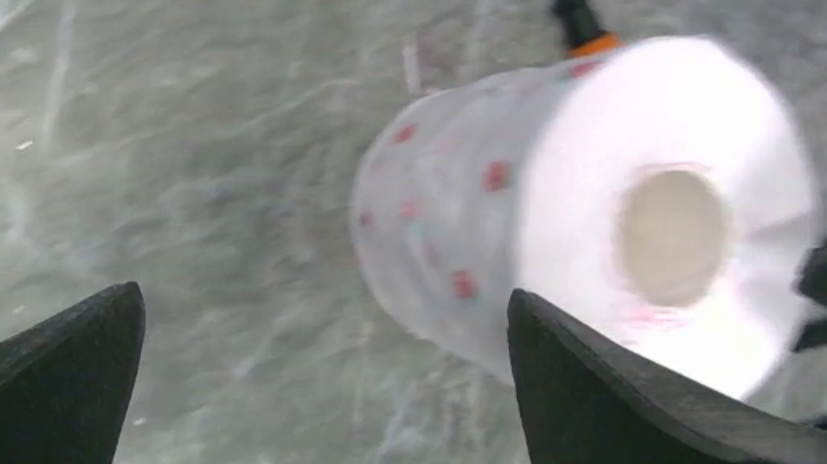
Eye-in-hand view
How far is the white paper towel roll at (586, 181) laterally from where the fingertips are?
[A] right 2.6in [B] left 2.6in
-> A
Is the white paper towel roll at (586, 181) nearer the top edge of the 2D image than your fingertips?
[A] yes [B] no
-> A
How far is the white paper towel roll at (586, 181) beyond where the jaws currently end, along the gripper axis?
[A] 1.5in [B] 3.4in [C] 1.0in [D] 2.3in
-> A
